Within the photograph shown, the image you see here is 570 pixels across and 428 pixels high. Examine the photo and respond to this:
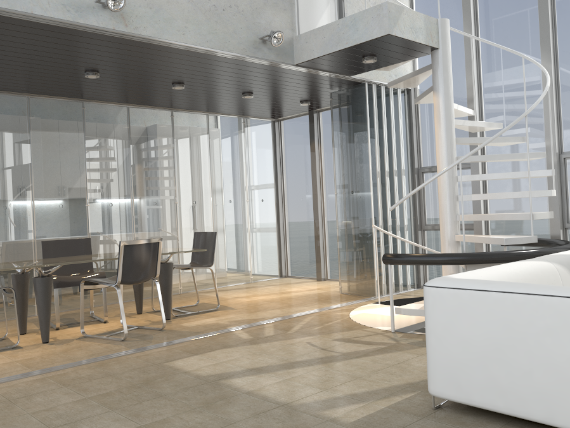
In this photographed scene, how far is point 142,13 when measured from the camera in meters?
4.84

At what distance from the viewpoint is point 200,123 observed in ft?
28.0

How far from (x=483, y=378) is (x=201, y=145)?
6443 millimetres

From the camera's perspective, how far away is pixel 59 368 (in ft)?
14.0

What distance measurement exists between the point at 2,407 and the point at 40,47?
3126 mm

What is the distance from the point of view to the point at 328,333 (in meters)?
5.10

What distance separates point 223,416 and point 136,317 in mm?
3532

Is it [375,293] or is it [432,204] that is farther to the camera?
[432,204]

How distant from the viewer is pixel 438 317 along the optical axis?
2981 mm

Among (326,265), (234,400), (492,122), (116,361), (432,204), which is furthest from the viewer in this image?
(326,265)

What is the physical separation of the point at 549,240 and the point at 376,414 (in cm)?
372

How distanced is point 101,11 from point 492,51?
4.59 metres

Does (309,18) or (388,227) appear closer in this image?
(309,18)

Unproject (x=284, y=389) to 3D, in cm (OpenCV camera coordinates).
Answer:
(0, 110, 355)

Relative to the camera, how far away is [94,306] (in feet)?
23.9

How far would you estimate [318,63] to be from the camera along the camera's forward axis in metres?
6.03

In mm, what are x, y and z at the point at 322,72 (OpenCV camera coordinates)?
(425, -1610, 6372)

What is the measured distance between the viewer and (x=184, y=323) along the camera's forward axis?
590cm

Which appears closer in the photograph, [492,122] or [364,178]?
[492,122]

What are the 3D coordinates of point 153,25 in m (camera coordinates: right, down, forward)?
(-1.16, -1.65, 4.90)

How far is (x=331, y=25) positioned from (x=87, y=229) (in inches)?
158

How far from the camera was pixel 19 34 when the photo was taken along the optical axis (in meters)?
4.64

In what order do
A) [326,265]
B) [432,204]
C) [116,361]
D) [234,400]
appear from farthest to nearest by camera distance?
[326,265]
[432,204]
[116,361]
[234,400]
